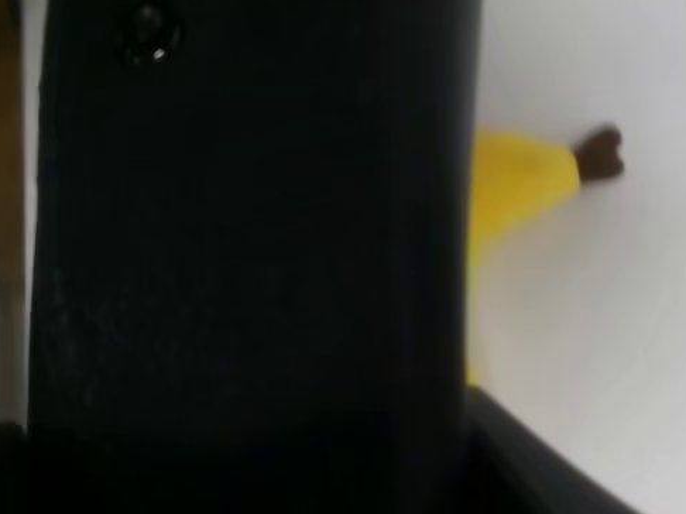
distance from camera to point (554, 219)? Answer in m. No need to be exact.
Roughly 0.36 meters from the viewpoint.

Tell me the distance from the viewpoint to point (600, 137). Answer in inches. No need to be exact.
It's roughly 15 inches from the lens.

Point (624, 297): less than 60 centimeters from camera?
yep

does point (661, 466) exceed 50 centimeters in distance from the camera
nope

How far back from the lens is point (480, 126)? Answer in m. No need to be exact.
I'd say 0.38 meters.

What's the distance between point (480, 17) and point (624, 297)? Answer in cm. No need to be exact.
Roughly 13 centimeters in a straight line.

